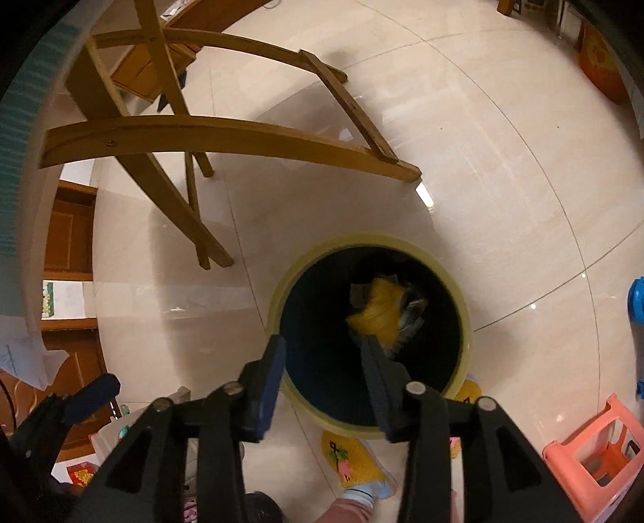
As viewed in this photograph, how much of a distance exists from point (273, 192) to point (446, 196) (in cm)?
40.3

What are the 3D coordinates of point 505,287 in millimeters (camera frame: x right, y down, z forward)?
(362, 21, 390)

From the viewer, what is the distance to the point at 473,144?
0.414 metres

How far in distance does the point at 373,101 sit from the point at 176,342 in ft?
2.994

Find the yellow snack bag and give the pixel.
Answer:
[378,312]

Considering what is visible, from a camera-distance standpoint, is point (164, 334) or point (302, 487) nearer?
point (302, 487)

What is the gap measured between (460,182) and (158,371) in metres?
1.106

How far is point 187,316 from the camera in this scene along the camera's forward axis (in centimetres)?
65.1

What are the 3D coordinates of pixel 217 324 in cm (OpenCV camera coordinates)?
(-28.0, 12.6, 60.4)

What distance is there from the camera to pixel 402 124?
0.472 m

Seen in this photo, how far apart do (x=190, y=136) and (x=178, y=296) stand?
2.034 feet

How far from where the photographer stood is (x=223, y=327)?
59.6cm

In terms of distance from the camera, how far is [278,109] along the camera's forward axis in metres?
0.593

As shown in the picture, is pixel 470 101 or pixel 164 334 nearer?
pixel 470 101

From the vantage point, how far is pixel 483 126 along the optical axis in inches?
15.79

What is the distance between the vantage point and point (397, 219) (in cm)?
47.5

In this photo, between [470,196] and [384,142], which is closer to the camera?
[384,142]

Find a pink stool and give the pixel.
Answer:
(600, 443)

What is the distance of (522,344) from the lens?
35.5cm
